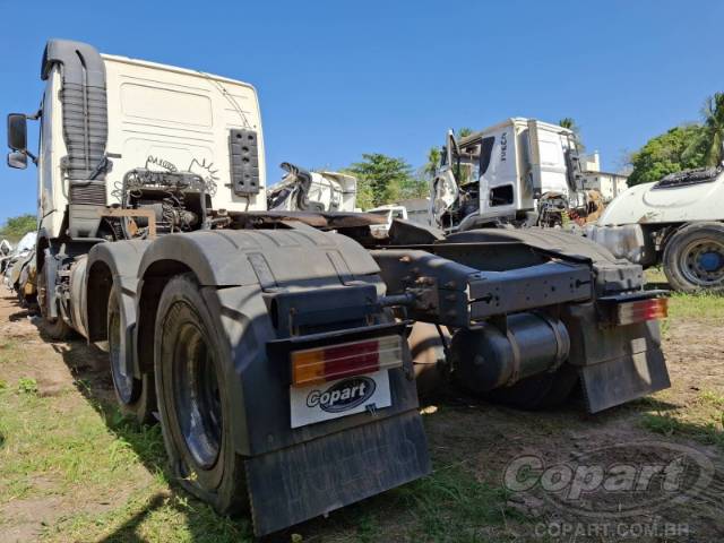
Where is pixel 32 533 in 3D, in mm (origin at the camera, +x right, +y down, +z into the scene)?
(-1316, 1045, 2219)

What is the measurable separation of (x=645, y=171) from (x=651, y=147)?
2636 mm

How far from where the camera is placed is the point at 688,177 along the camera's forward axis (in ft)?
28.3

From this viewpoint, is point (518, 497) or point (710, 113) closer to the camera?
point (518, 497)

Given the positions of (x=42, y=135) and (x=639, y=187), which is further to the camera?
(x=639, y=187)

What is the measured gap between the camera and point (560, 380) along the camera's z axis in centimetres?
312

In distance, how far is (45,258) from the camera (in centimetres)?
536

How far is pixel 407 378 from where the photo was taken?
84.0 inches

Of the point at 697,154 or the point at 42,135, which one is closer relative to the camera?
the point at 42,135

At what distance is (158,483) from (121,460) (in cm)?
43

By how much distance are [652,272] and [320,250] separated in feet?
36.4

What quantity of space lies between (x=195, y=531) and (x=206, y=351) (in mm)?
723

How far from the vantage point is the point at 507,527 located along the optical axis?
204 centimetres

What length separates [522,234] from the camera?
329cm

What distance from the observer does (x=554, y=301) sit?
8.66 feet

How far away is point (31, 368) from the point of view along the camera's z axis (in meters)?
4.98

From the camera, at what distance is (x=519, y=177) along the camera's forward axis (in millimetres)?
10844

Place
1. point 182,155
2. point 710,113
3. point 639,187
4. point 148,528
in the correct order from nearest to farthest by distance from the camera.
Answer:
point 148,528 → point 182,155 → point 639,187 → point 710,113

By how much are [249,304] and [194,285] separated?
0.38 meters

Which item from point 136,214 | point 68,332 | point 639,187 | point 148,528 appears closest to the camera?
point 148,528

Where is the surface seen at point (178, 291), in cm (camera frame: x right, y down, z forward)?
(-77, 8, 233)

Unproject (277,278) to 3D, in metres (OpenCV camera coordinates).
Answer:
(-0.32, 0.03, 2.09)

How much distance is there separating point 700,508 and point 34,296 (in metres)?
8.60
